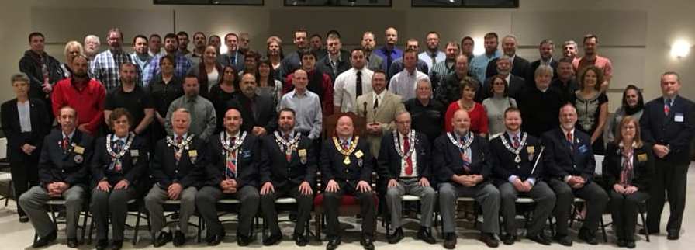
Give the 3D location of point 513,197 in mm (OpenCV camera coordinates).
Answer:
(1357, 591, 4340)

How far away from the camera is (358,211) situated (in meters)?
4.35

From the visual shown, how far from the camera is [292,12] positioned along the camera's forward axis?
28.0 feet

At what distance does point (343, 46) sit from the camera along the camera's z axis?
8.62 meters

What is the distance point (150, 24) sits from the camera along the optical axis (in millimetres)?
8391

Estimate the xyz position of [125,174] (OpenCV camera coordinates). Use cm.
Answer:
(-181, 40, 434)

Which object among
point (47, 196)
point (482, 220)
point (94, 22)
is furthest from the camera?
point (94, 22)

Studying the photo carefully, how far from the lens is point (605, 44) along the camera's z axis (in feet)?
28.9

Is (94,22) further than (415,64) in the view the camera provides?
Yes

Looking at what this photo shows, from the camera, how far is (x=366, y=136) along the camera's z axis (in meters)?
4.93

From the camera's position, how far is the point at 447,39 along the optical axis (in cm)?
873

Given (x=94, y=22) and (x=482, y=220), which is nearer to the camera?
(x=482, y=220)

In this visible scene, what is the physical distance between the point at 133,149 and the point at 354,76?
7.12 ft

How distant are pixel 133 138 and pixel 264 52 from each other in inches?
177

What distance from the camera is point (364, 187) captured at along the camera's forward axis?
14.3 feet

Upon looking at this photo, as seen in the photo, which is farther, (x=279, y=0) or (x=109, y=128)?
(x=279, y=0)

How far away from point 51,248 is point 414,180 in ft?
9.80

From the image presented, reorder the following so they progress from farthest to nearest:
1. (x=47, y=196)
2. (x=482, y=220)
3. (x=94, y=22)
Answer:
(x=94, y=22) → (x=482, y=220) → (x=47, y=196)

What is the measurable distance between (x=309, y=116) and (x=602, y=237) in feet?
9.14

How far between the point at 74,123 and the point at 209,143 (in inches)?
43.8

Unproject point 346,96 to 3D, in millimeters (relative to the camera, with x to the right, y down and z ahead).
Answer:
(-12, -282, 5297)

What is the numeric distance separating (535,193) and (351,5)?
16.9ft

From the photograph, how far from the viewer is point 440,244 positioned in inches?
172
